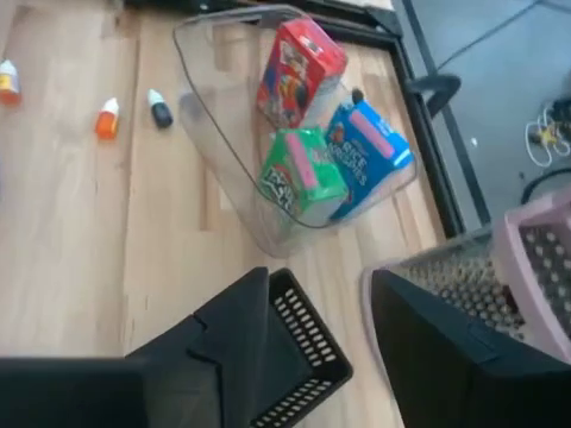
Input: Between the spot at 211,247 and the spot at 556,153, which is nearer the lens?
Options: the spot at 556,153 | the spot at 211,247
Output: the spot at 211,247
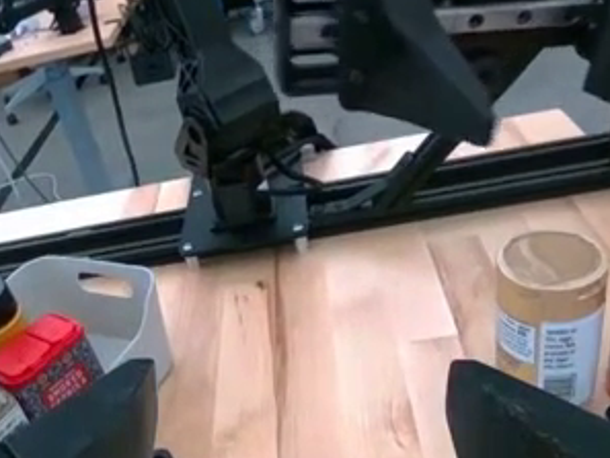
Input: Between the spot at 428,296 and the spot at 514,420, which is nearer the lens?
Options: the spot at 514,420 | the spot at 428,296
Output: the spot at 514,420
